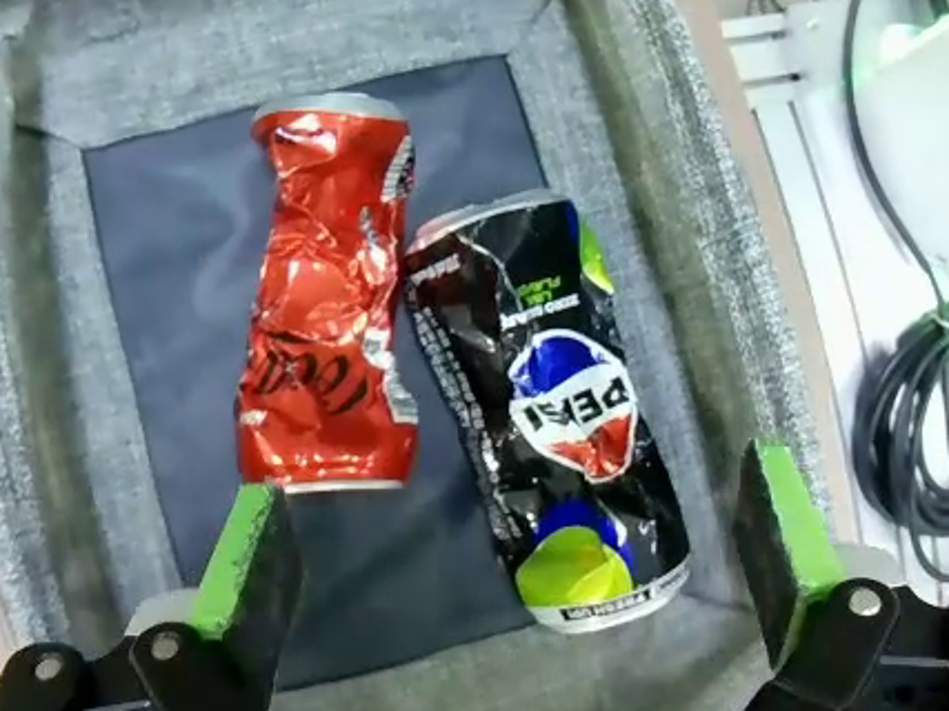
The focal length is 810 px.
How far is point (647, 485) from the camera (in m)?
0.222
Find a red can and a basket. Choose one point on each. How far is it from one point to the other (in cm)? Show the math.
Red can: at (332, 296), depth ≈ 23.6 cm
Basket: at (10, 194), depth ≈ 23.7 cm
Difference across the image ≈ 10.7 cm
Depth difference = 23.7 − 23.6 = 0.1 cm
Distance = √(difference across the image² + depth difference²) = √(10.7² + 0.1²) = 10.7 cm
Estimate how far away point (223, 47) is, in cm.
27.5
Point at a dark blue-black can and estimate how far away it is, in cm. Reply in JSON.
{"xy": [554, 409], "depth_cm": 22.6}
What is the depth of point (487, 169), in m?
0.286
